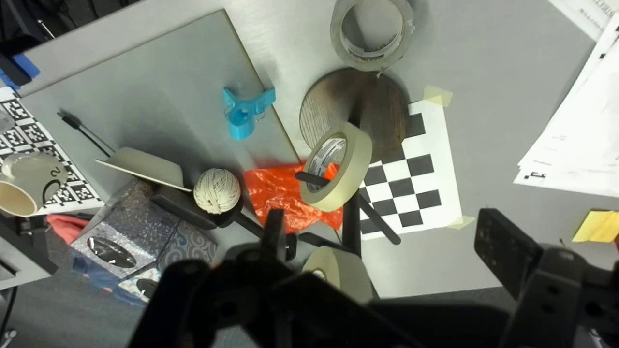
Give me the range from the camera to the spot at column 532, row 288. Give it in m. 0.092 m
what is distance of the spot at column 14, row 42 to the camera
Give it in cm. 58.8 cm
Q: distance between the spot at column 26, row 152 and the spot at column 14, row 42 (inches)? 8.7 in
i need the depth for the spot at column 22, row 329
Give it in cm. 295.9 cm
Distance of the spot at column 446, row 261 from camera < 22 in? No
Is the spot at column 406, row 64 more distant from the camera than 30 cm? Yes
